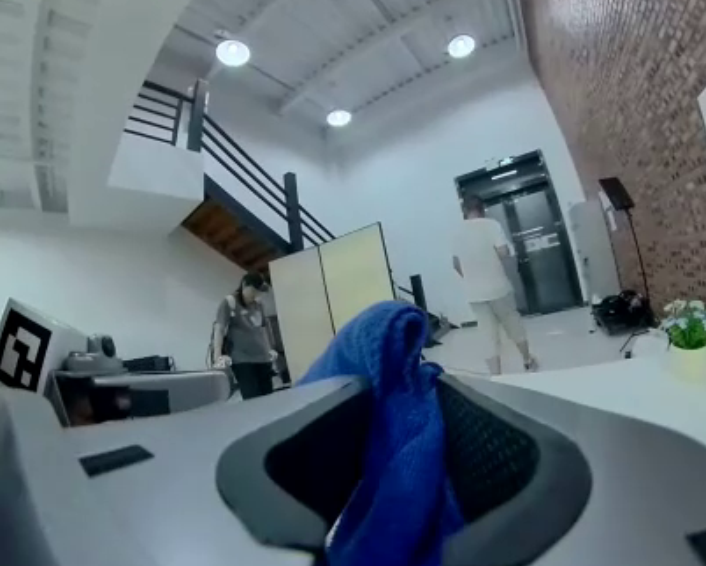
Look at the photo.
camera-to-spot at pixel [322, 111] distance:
6.1 m
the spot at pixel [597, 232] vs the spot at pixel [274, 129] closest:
the spot at pixel [597, 232]
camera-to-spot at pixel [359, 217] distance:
6.6 m
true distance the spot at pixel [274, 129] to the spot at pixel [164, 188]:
3.8 m
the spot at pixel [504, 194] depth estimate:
4.6 m
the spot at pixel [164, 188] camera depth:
2.6 m
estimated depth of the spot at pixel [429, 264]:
5.7 m
